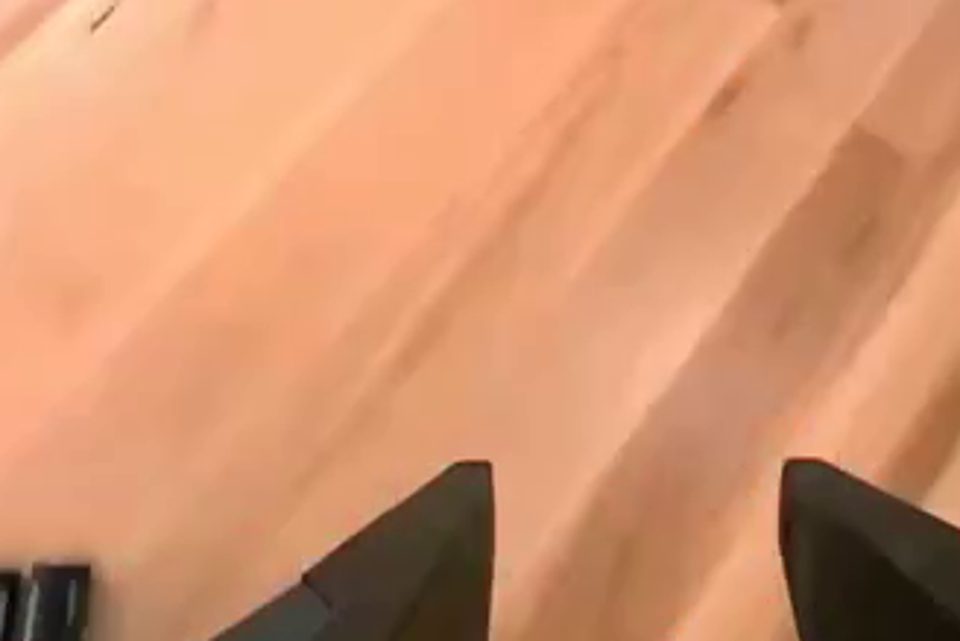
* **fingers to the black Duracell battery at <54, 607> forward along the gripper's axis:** 11.1 centimetres.
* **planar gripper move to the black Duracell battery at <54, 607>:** Left 14.5 centimetres, then down 9.5 centimetres.
